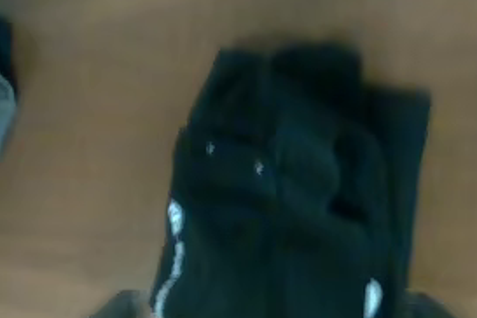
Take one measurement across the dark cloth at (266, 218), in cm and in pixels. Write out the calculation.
Real size ≈ 17.7 cm
Endpoints: (170, 203), (410, 241)
Size in the image = √((410 - 170)² + (241 - 203)²) = 243 px
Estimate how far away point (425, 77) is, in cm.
39.1
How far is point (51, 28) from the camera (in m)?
0.69
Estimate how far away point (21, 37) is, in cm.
72.8
